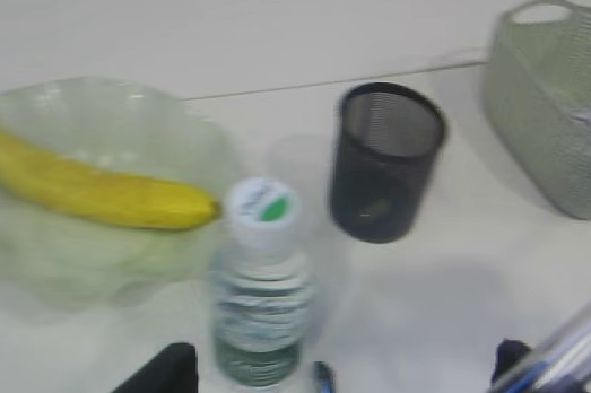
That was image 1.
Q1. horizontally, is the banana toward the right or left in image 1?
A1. left

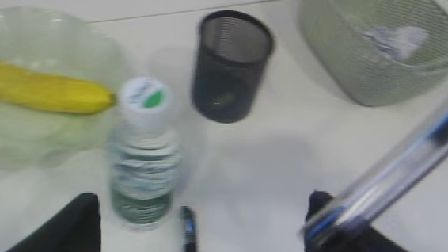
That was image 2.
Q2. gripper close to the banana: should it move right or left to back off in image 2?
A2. right

